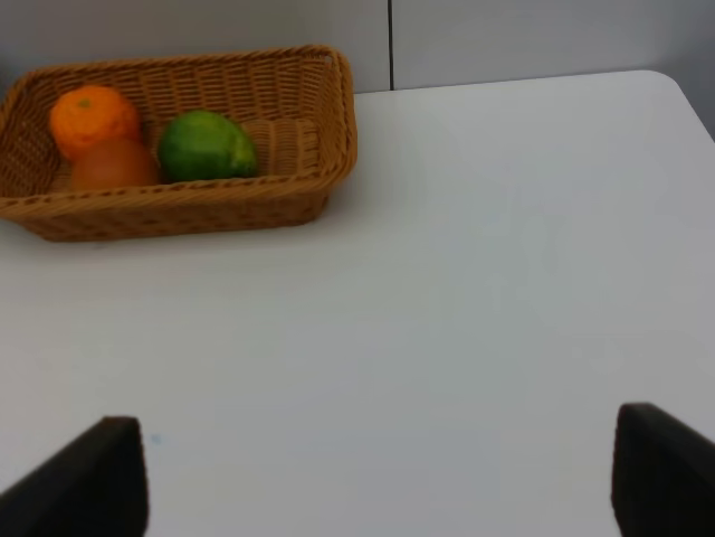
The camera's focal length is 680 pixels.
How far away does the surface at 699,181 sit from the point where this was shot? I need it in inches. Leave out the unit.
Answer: 23.1
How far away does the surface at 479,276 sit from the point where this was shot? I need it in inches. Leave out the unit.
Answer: 20.5
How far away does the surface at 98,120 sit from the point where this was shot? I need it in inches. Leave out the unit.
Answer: 22.8
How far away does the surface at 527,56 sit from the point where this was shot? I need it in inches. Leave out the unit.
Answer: 27.2
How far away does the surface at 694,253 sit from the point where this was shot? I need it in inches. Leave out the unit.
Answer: 20.8
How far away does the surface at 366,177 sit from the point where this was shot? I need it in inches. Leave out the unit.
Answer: 24.0
